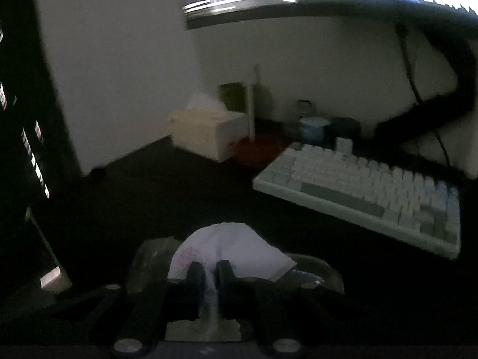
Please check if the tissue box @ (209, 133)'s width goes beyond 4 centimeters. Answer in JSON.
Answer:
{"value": true}
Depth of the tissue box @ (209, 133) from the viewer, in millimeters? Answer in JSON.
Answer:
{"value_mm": 475}
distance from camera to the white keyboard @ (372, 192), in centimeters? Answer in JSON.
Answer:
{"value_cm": 31.7}
